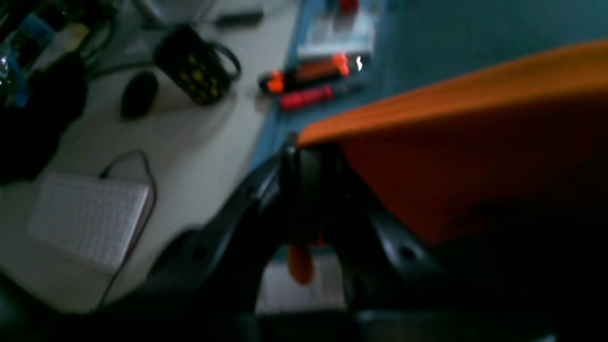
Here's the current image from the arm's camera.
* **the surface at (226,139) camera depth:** 0.415 meters
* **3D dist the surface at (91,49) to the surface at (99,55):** 0.099 meters
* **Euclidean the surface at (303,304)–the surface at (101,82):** 0.799 meters
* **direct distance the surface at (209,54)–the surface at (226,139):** 0.139 meters
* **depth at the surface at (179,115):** 0.491 meters
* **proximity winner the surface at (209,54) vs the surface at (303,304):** The surface at (303,304)
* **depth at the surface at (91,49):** 0.824 meters
